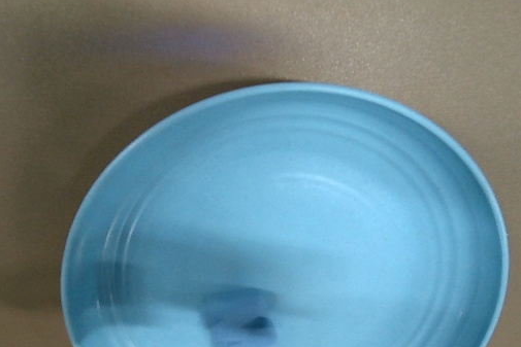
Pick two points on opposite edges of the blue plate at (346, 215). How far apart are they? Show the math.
Real size ≈ 19.1 cm
Opposite edges: (73, 346), (491, 190)
Size in the image = √((491 − 73)² + (346 − 190)²) = 446 px
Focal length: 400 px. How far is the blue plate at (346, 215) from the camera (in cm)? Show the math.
Depth = focal length × real size / size in the image = 400 × 19.1 / 446 = 17.1 cm
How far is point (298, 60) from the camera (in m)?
0.160
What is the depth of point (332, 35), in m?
0.158
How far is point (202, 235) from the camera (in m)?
0.182
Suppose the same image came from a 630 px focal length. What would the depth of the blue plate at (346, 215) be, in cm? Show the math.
Depth = focal length × real size / size in the image = 630 × 19.1 / 446 = 27.0 cm
